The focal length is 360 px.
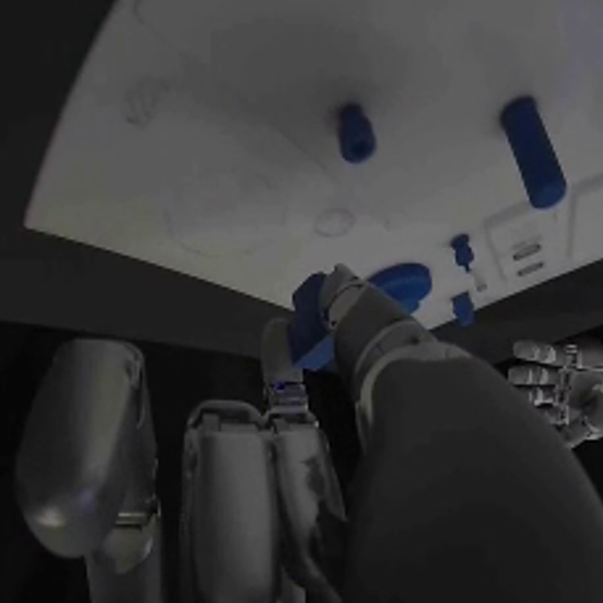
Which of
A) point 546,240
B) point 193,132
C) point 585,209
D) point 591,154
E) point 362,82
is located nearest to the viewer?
point 362,82

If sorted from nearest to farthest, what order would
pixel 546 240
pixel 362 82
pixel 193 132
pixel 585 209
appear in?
pixel 362 82 → pixel 193 132 → pixel 585 209 → pixel 546 240

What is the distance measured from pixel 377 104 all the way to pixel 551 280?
1.066 ft

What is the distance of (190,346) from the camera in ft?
1.078

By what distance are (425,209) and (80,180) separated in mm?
184

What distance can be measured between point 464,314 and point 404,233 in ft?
0.456

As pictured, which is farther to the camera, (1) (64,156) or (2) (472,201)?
(2) (472,201)

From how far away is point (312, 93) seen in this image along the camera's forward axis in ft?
0.392

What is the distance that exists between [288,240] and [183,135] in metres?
0.090

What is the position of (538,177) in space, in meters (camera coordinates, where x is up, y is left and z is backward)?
(0.043, -0.087, -0.115)

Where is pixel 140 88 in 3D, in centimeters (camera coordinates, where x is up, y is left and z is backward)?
(6.3, 5.8, -11.8)

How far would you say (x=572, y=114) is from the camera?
143 millimetres

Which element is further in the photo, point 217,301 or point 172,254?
point 217,301

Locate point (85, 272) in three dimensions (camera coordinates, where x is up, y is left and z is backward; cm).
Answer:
(2.0, 13.0, -19.8)

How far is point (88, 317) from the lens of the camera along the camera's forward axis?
238 mm

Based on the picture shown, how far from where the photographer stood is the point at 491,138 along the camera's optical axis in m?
0.142

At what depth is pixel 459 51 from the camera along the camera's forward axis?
0.355 feet

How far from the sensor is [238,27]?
0.315 ft

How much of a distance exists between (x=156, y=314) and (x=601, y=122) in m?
0.306

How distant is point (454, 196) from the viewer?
0.202m

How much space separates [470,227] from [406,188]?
0.301 feet

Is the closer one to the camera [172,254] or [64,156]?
[64,156]

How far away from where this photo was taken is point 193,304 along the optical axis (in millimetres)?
261
